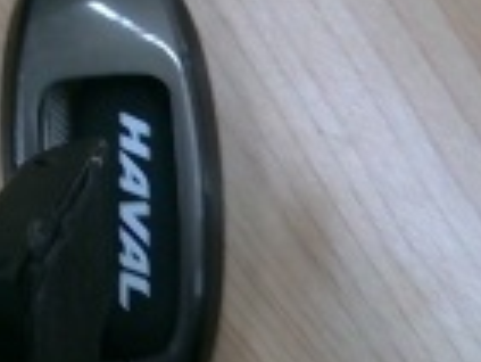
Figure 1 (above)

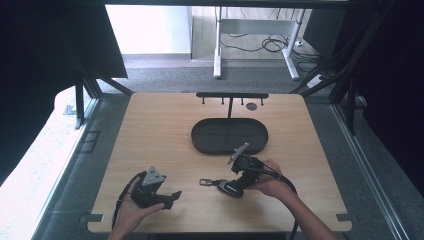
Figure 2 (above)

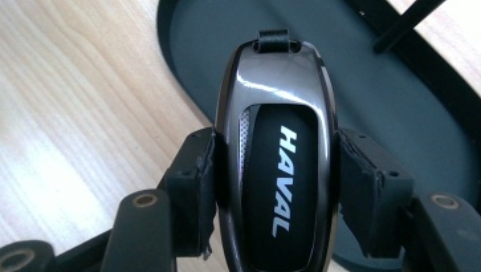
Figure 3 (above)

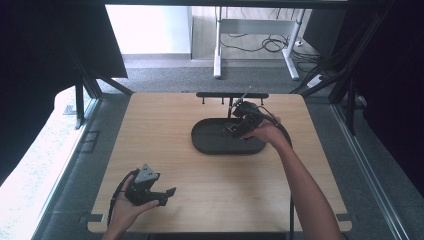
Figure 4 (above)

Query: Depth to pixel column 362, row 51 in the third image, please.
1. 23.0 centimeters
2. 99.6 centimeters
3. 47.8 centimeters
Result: 1. 23.0 centimeters
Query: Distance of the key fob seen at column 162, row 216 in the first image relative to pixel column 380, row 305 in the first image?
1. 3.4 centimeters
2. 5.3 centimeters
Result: 2. 5.3 centimeters
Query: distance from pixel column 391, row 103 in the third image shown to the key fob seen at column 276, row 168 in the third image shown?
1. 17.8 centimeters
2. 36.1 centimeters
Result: 1. 17.8 centimeters
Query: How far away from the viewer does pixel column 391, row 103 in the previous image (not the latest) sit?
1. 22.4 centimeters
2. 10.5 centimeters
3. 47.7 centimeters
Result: 1. 22.4 centimeters
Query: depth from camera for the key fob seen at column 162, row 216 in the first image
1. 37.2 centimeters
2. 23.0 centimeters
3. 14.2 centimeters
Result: 3. 14.2 centimeters
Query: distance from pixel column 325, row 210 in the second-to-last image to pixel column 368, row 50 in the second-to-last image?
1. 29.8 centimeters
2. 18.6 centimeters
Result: 2. 18.6 centimeters
